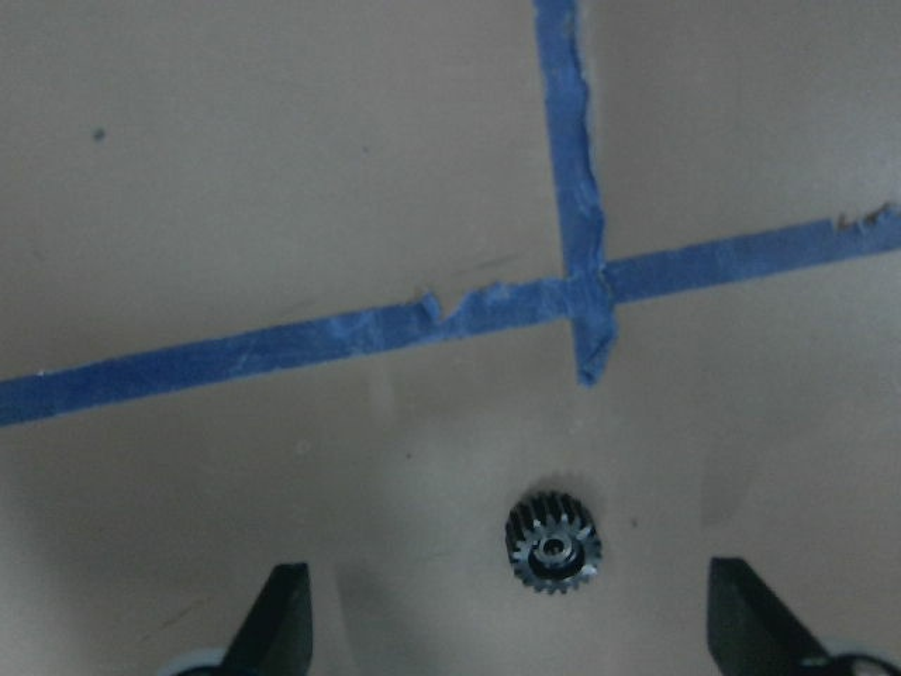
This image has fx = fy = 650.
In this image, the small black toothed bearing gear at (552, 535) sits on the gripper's right.
